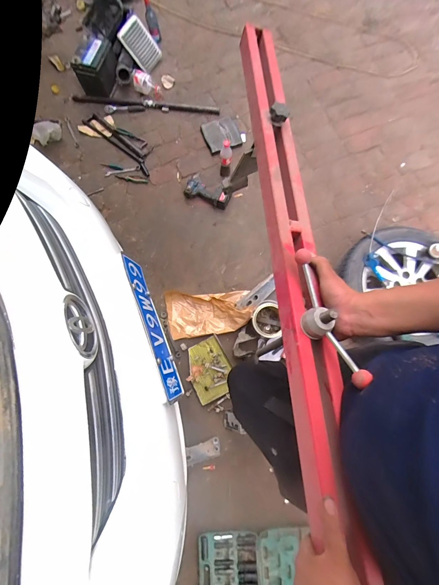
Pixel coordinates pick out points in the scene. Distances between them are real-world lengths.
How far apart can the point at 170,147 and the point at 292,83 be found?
2.364 feet

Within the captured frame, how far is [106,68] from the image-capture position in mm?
1251

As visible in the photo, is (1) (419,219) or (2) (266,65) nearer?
(2) (266,65)

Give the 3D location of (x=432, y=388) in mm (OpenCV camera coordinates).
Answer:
(232, 104, 306)

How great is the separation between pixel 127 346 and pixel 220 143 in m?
1.095

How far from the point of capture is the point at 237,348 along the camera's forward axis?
1.269m

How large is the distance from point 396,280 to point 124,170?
136.2 centimetres

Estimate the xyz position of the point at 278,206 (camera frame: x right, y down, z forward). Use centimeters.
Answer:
(11.1, -16.0, 52.5)

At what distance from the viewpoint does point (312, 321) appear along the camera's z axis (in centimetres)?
43.9

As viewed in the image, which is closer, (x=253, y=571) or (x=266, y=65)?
(x=266, y=65)

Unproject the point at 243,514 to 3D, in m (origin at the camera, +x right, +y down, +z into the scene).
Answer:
(0.108, 0.980, 1.241)

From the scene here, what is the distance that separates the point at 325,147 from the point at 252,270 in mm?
835

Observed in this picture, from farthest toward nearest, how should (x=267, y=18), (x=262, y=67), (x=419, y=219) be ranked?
(x=419, y=219)
(x=267, y=18)
(x=262, y=67)

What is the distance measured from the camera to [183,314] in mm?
1343

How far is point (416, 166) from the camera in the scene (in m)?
1.738

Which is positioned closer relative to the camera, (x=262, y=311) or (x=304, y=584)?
(x=304, y=584)

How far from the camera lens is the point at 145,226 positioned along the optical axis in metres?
1.389

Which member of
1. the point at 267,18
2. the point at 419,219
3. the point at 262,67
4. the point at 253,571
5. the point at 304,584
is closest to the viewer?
the point at 304,584

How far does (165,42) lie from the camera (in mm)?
1332

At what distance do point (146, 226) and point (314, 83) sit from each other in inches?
44.27

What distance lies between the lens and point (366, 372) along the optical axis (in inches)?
15.86

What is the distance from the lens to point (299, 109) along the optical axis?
5.174 feet

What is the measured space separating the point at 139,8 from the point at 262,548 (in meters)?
2.371
